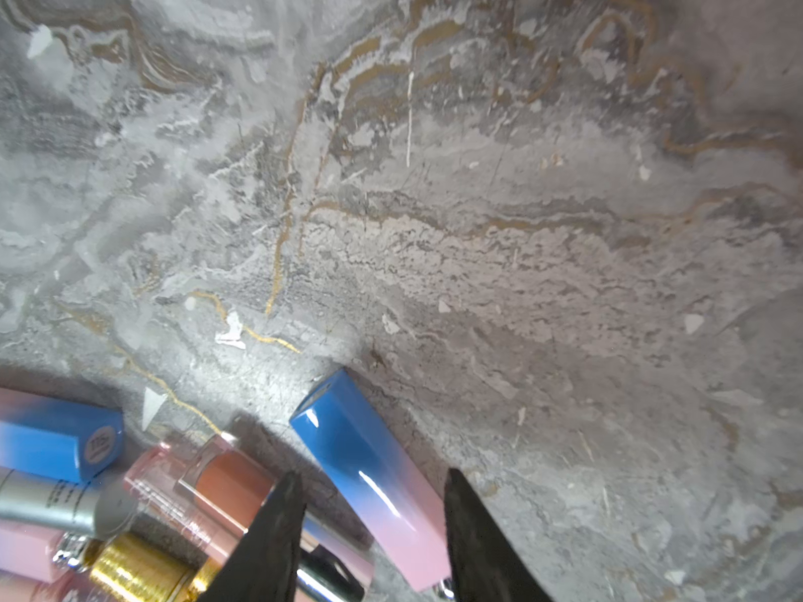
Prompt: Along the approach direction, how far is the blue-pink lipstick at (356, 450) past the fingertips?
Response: 1.4 centimetres

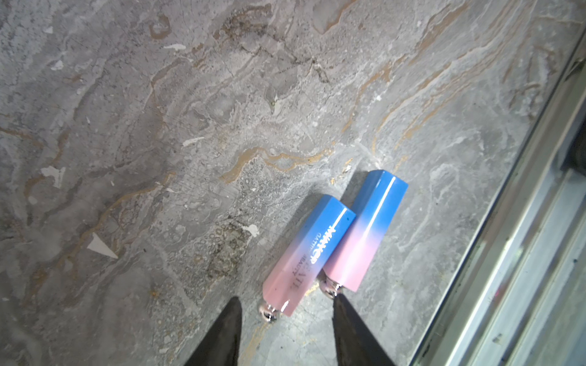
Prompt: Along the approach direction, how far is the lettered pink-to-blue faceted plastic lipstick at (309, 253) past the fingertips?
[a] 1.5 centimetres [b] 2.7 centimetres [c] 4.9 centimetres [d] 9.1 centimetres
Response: b

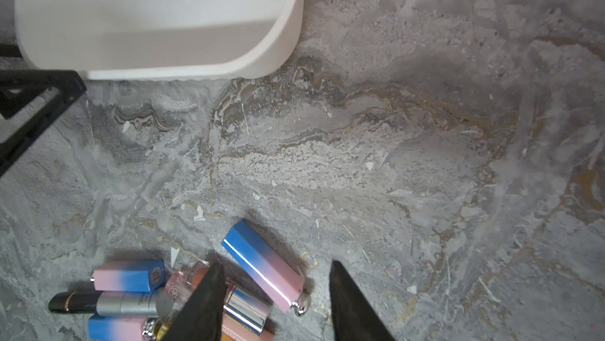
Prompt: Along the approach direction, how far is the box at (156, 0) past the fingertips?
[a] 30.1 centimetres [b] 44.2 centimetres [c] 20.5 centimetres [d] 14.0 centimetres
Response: c

